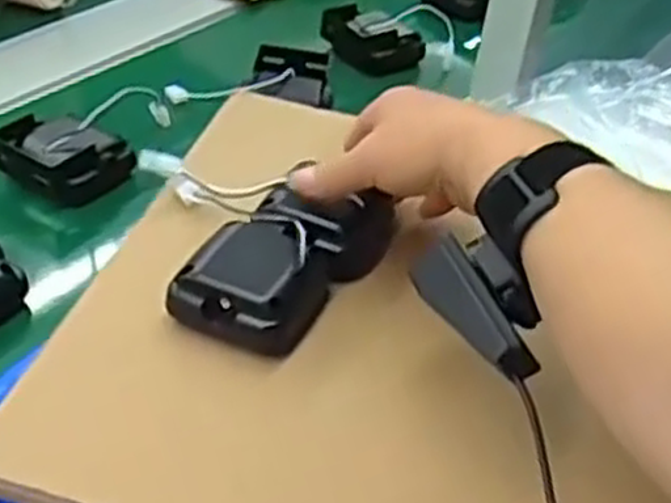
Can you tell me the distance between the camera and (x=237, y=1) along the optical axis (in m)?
0.948

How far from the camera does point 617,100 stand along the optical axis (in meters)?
0.813

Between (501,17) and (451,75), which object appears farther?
(451,75)

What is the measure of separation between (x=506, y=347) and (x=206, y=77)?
1.796 feet

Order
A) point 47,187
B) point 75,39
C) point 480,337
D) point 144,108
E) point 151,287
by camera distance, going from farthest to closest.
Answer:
1. point 75,39
2. point 144,108
3. point 47,187
4. point 151,287
5. point 480,337

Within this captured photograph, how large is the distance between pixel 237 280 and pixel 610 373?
7.43 inches

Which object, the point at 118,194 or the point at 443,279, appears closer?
the point at 443,279

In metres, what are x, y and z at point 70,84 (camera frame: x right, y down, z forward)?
(-0.228, -0.143, 0.827)

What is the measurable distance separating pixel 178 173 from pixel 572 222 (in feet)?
0.848

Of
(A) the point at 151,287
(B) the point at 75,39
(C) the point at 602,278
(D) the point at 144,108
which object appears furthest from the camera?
(B) the point at 75,39

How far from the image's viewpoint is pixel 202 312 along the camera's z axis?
46.8 cm

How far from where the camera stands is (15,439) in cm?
41.3

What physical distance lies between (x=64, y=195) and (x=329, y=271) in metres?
0.224

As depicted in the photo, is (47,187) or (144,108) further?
(144,108)

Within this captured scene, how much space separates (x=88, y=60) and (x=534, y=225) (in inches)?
21.52

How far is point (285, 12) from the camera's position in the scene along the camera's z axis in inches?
38.57

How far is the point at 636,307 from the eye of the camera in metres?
0.344

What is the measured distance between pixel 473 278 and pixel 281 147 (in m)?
0.200

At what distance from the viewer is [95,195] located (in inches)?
25.67

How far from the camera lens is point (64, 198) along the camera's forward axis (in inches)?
25.27

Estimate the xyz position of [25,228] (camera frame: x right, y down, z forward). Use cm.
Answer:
(-21.8, -1.6, 67.6)

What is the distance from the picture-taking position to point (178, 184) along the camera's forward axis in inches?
22.20

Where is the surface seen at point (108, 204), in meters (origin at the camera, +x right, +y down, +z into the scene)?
(-0.158, -0.032, 0.671)
